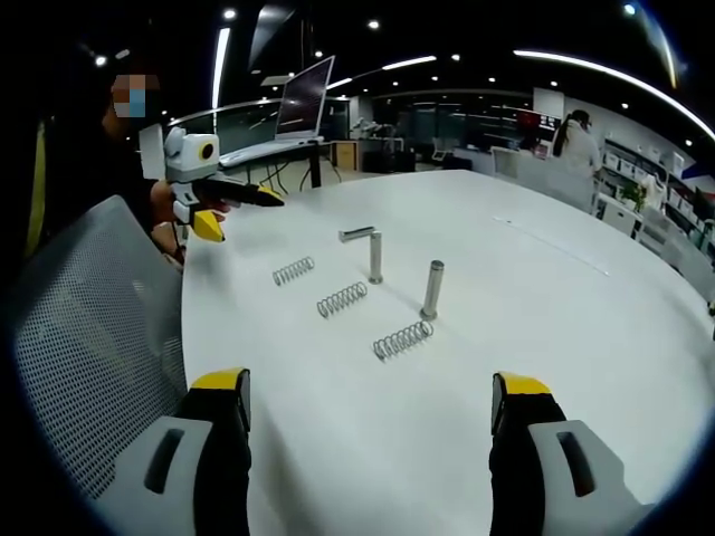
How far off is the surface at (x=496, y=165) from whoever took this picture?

2.22 meters.

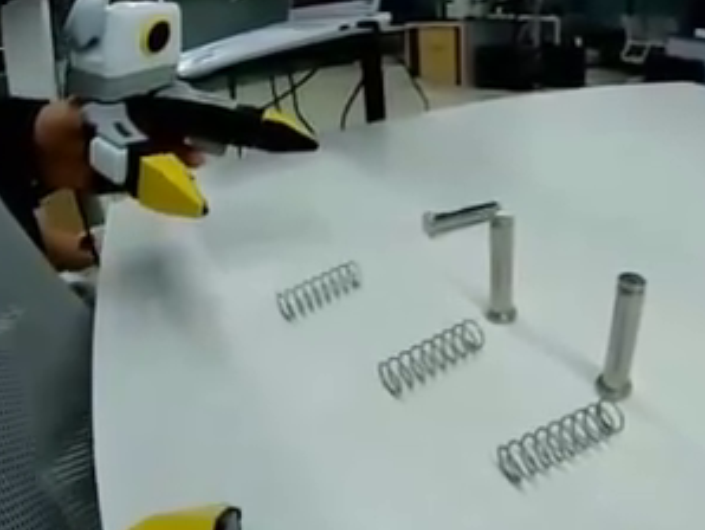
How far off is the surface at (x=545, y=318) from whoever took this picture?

0.25 meters.

